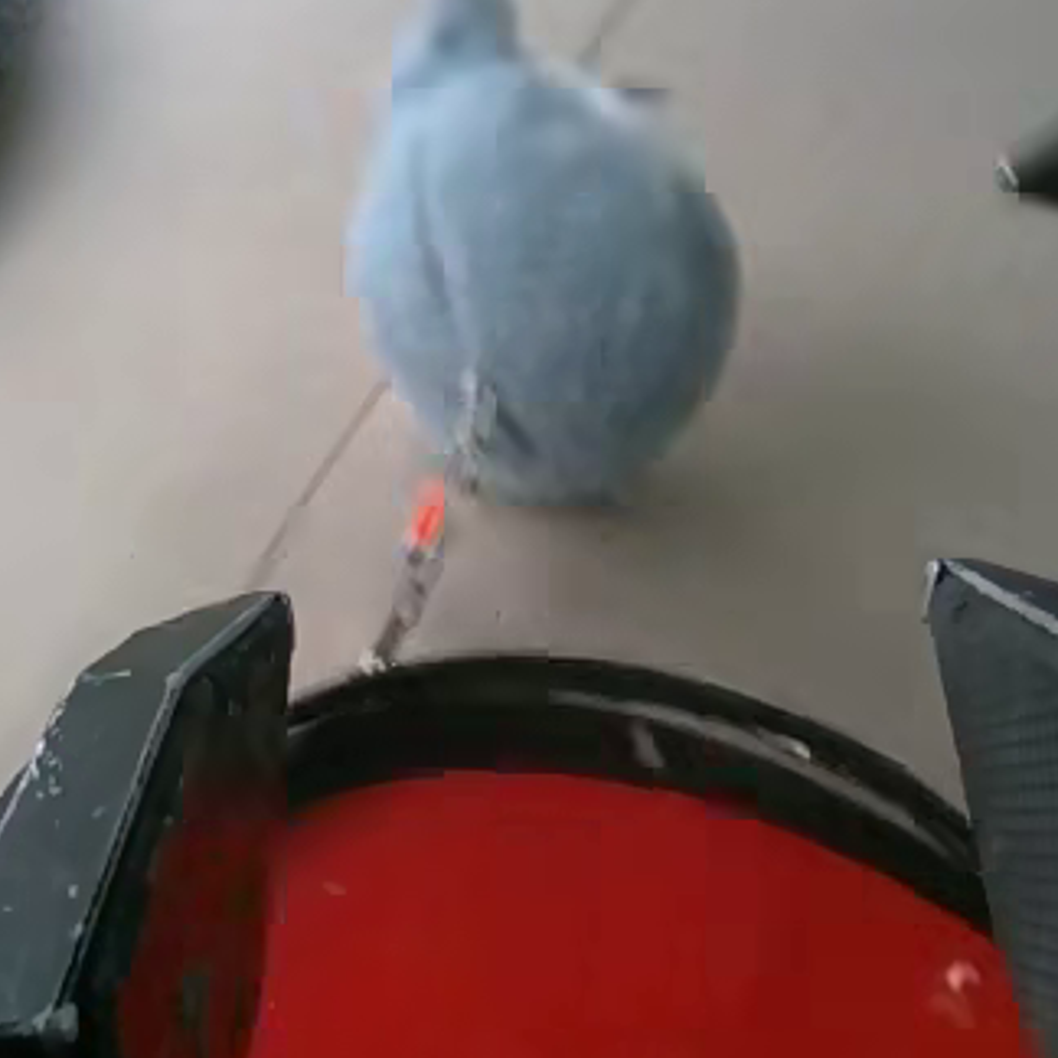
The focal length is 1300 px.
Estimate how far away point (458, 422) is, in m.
0.252
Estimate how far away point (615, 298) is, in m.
0.233
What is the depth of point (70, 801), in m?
0.067
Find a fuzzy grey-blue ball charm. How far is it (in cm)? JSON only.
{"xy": [543, 249], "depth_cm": 23.1}
